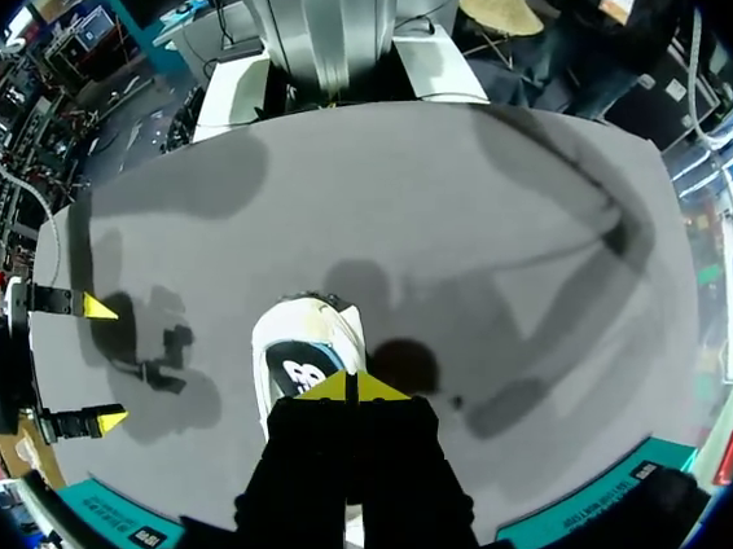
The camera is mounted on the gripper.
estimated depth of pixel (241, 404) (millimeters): 263
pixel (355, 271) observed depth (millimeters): 288
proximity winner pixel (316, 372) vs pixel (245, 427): pixel (316, 372)
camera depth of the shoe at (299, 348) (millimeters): 180
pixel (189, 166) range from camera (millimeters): 320
